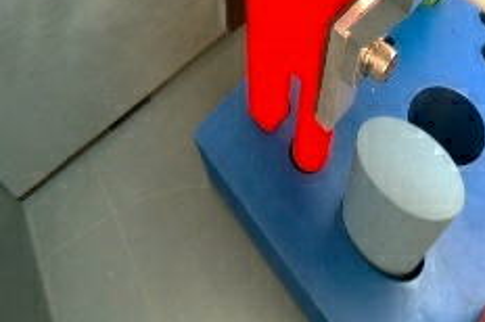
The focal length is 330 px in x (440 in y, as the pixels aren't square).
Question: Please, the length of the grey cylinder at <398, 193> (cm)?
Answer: 5

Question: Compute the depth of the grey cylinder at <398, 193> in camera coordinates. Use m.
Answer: 0.12

